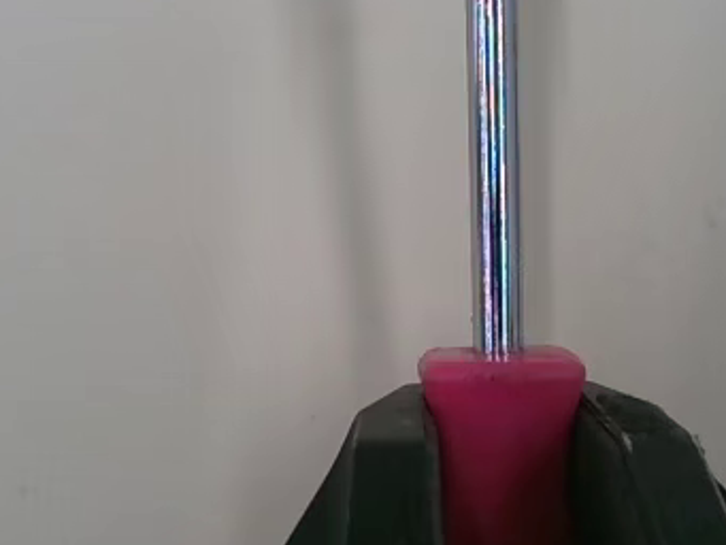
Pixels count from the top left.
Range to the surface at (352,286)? Roughly 0.135 meters.
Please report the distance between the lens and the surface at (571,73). 0.139 meters or so.
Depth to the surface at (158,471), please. About 0.130 meters.
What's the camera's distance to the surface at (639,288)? 0.131 meters, roughly.
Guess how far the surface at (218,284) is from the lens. Approximately 0.136 meters.
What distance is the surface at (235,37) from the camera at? 0.145 meters from the camera.
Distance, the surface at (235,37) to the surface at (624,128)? Best guess: 0.067 meters.
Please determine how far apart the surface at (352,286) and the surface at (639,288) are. Roughly 0.046 meters.
